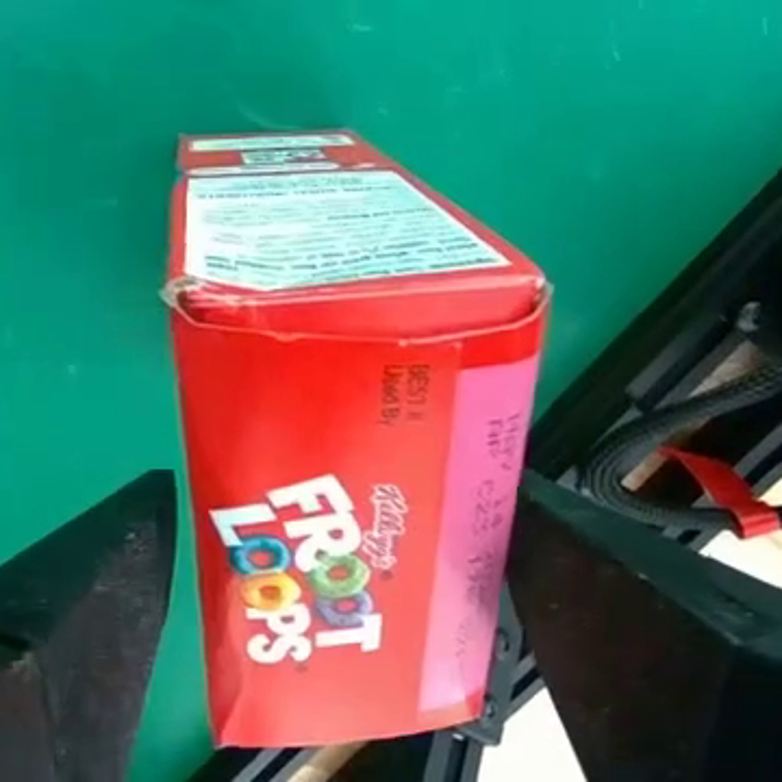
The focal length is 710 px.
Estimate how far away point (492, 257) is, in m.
0.08
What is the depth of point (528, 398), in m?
0.08
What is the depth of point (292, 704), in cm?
9.5
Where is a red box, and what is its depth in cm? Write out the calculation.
Location: (346, 424)
Edges: (185, 438), (524, 438)
Size in the image = 524 - 185 = 339 px
True size ≈ 3.9 cm
Depth = focal length × true size / size in the image = 710 × 3.9 / 339 = 8.2 cm
